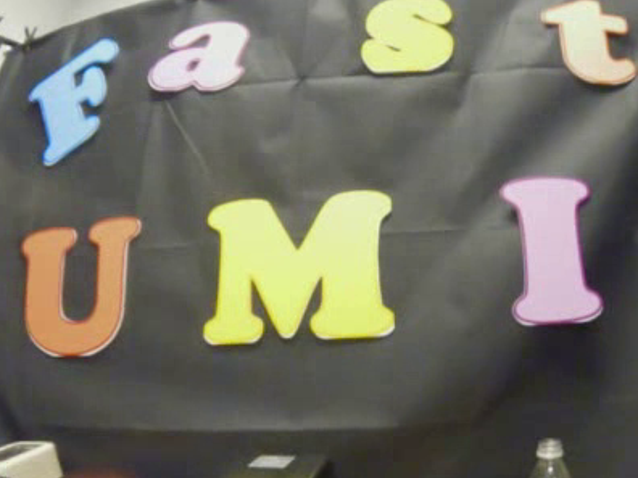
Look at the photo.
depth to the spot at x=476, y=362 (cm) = 83.7
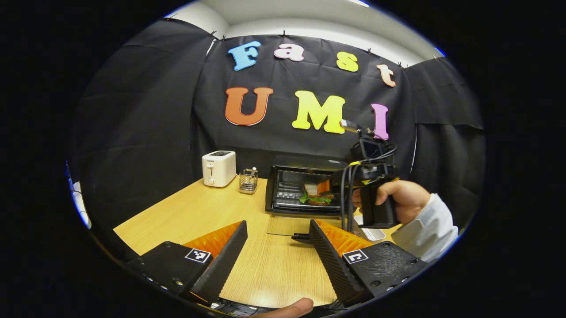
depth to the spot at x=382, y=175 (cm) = 18.2
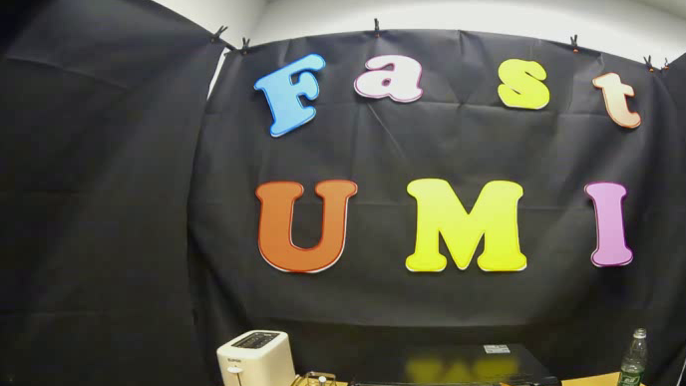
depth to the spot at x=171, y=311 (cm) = 76.2
